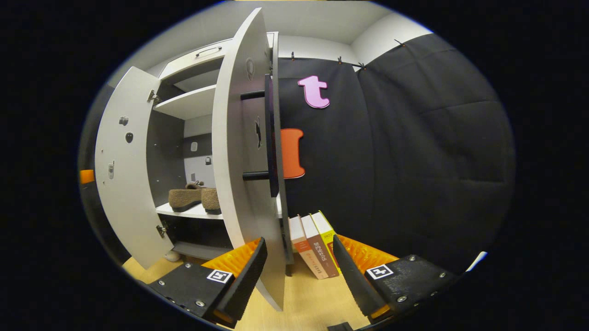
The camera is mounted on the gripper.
**Question:** closest to cam between the spot at pixel (x=321, y=256) and the spot at pixel (x=387, y=192)? Answer in a sentence.
**Answer:** The spot at pixel (x=321, y=256) is nearer.

**Question:** What's the depth to the spot at pixel (x=304, y=112), in cm? Tell me briefly.
**Answer:** Approximately 91.6 cm.

**Question:** Is distance camera to the spot at pixel (x=321, y=249) smaller than 59 cm?
**Answer:** Yes

**Question:** how far away is the spot at pixel (x=390, y=176) from the camera in this shot
I need it in cm. Answer in a sentence.
**Answer:** That's 82.8 cm.

